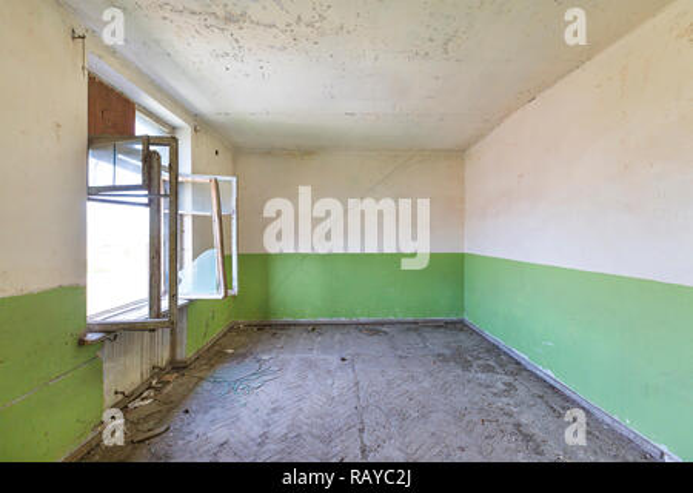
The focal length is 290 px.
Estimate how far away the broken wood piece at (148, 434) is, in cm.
206.8
